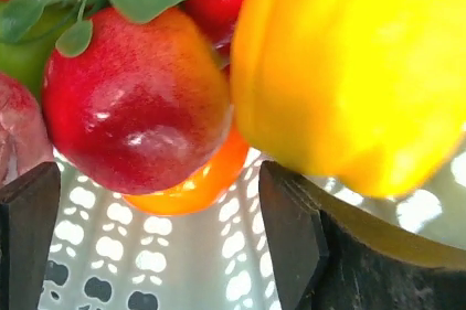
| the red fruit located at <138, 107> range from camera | 14.5 cm |
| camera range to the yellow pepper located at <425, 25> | 11.5 cm |
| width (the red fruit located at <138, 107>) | 6.6 cm |
